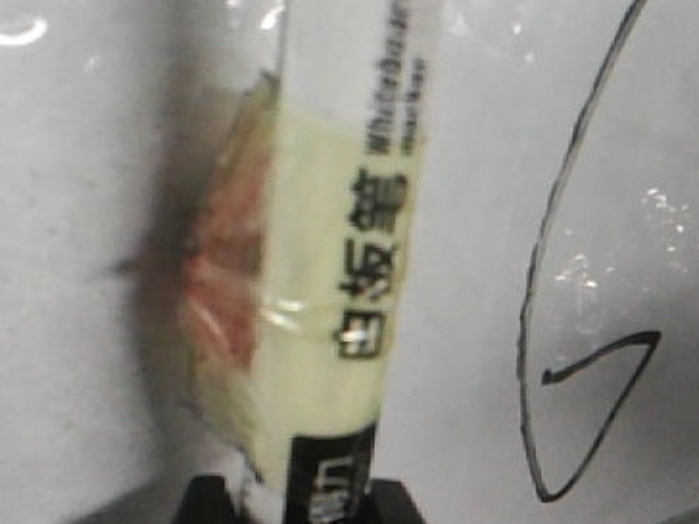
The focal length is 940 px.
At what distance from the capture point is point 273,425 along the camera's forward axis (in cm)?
8.9

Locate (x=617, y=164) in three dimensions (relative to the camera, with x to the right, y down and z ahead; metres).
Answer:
(0.045, -0.017, 0.164)

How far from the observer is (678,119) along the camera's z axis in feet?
0.559

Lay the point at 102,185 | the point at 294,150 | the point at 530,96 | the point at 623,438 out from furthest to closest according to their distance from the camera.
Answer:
the point at 623,438 > the point at 530,96 > the point at 102,185 > the point at 294,150

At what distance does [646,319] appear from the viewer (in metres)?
0.189

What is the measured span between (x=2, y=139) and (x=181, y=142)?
0.067ft

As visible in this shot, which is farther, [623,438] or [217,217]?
[623,438]

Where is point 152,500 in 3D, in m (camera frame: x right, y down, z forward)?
(-0.026, 0.031, 0.123)

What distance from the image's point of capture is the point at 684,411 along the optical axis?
0.214 meters

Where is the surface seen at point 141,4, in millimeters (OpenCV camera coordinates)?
(-22, -27, 98)

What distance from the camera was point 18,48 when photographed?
92 millimetres

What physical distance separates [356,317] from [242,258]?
17 millimetres

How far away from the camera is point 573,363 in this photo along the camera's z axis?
0.178 metres

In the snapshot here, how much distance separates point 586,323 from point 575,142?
38mm

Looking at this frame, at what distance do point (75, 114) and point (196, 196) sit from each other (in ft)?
0.060

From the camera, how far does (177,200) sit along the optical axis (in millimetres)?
110

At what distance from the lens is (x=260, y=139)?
0.307 ft

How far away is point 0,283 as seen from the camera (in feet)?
0.326

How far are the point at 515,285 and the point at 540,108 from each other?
0.097 ft

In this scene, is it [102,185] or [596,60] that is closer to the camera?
[102,185]

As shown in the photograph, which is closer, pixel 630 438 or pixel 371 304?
pixel 371 304

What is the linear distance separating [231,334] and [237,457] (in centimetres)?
3.8

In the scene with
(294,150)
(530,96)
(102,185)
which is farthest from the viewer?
(530,96)
